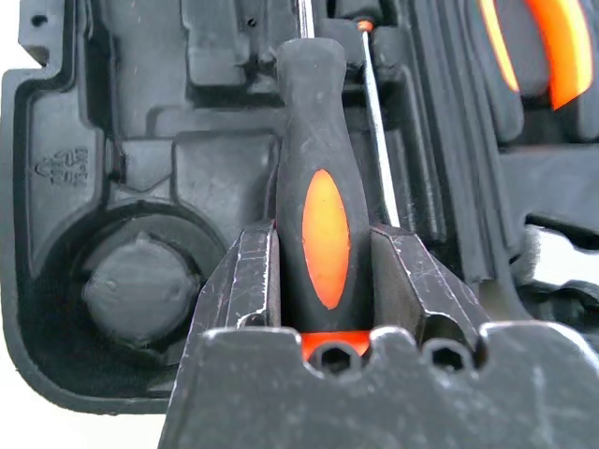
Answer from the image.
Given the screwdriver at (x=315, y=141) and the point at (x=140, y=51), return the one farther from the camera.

The point at (x=140, y=51).

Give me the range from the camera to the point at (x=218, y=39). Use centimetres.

~13.2 cm.

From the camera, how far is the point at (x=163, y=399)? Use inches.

~3.8 in.

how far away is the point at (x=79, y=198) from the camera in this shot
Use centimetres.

~11.4 cm.

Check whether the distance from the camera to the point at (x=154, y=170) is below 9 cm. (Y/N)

N.

